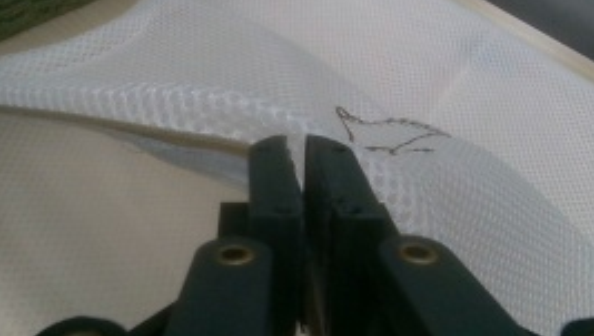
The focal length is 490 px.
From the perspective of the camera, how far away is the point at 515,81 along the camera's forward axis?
0.36m

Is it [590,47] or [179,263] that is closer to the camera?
[179,263]

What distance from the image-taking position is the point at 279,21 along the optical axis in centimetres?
34.1

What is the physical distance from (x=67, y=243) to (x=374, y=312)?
0.18 m

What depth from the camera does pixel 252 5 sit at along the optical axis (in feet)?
1.12

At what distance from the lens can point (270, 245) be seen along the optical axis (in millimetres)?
79

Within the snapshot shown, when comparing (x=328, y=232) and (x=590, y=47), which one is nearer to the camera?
(x=328, y=232)

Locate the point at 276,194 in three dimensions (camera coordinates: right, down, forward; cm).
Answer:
(-0.4, 0.5, 8.4)

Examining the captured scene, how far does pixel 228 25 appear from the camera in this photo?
307 mm

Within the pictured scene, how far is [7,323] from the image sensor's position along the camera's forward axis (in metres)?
0.19

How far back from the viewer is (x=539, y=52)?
0.38 metres

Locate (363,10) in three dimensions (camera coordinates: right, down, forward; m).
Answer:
(0.050, -0.120, 0.366)

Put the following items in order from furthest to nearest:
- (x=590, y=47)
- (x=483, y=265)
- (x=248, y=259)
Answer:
(x=590, y=47), (x=483, y=265), (x=248, y=259)

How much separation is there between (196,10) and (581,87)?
0.28 metres

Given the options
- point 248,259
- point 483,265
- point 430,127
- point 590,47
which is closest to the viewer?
point 248,259

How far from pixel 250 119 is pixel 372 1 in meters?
0.27

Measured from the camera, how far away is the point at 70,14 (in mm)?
301

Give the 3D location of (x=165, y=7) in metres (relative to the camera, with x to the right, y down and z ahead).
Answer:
(-0.086, -0.105, 0.304)

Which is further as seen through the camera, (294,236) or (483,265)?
(483,265)

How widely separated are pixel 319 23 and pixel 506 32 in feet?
0.50

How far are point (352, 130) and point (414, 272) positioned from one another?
8.55 inches

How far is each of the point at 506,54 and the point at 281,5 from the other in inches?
6.75

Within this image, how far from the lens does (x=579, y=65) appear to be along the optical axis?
15.20 inches
